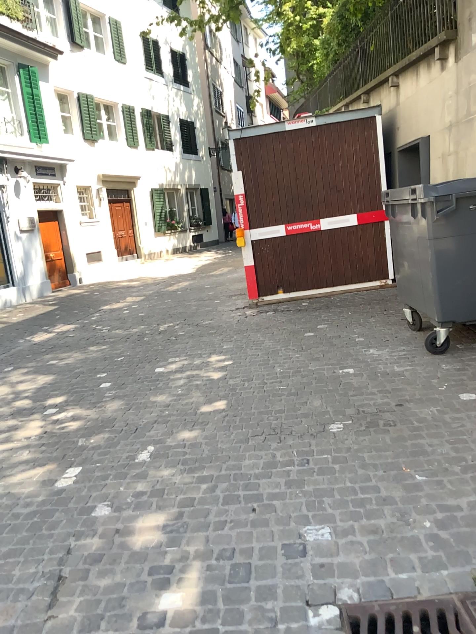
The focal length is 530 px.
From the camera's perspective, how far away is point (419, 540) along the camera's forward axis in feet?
6.75

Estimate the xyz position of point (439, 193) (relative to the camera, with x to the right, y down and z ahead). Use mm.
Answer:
(1471, -899, 3881)

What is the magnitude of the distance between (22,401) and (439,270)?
11.8 ft

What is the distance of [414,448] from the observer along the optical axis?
109 inches

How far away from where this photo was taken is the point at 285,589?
6.16ft

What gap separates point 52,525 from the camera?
8.11ft

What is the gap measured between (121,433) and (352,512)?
5.77 feet

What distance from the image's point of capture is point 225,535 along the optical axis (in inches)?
87.6

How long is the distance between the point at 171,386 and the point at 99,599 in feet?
8.31

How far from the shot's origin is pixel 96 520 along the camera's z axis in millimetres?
2455

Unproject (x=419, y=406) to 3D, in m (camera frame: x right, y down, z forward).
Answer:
(1.12, 0.57, 3.30)

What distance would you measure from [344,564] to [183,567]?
62cm

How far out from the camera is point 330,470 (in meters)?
2.65

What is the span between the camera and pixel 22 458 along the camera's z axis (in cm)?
331

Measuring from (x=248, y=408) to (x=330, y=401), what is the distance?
0.56 meters

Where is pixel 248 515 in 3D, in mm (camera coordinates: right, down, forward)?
(40, 892, 2348)

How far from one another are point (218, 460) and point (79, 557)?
0.92m

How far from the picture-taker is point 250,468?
277 cm
